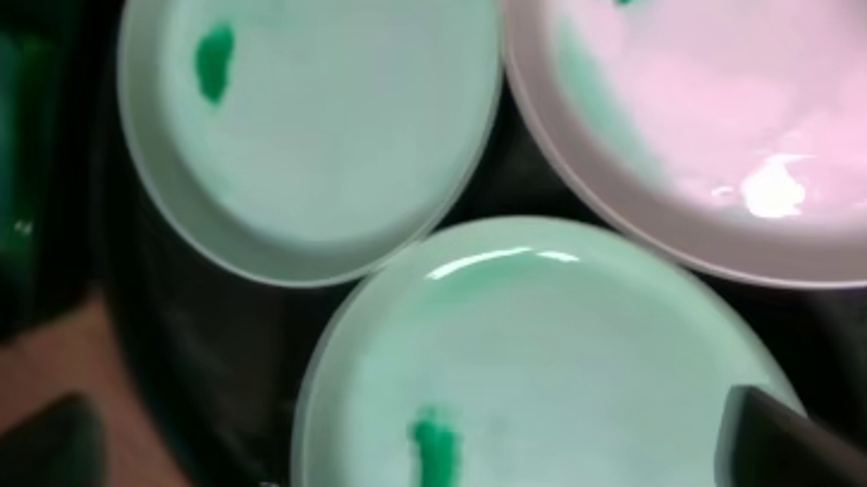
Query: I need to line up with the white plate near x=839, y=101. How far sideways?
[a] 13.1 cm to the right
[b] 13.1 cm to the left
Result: a
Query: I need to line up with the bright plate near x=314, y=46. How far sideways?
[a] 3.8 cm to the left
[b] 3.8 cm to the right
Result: a
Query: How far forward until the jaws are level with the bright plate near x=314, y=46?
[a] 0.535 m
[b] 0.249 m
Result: b
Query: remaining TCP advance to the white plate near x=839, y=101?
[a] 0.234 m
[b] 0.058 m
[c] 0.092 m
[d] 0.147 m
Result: d
